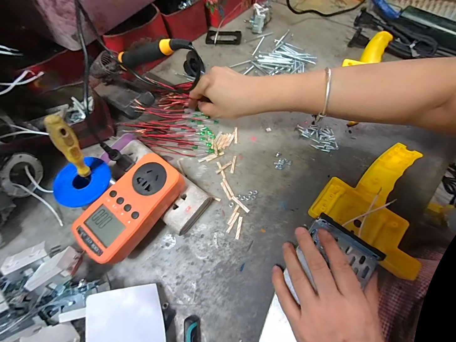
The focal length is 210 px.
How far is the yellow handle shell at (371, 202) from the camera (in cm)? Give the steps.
Edges: (398, 142), (398, 277)
Real size: about 17.7 cm
Size in pixels = 277 - 142 = 135 px
Depth = focal length * real size / size in pixels = 210 * 17.7 / 135 = 27.5 cm
